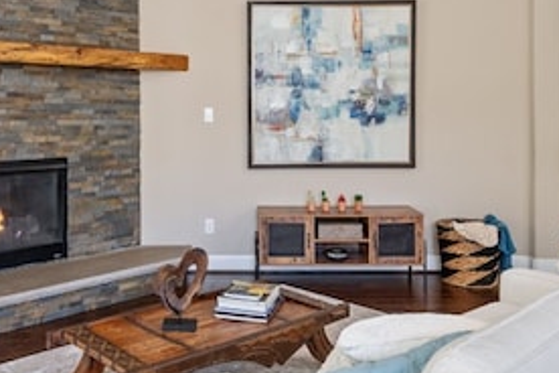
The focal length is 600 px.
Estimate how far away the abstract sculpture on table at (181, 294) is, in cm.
247.3
